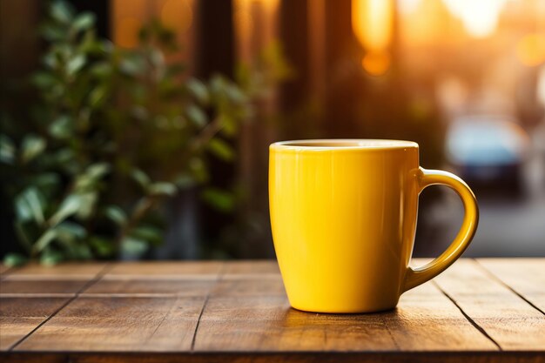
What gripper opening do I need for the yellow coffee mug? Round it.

Around 11 centimeters across.

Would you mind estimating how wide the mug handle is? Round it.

roughly 4 centimeters

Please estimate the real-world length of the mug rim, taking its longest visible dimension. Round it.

Approximately 9 centimeters.

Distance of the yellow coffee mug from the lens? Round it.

Depth: 63 centimeters.

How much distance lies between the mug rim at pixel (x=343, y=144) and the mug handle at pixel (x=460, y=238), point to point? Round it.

Around 9 centimeters, point to point.

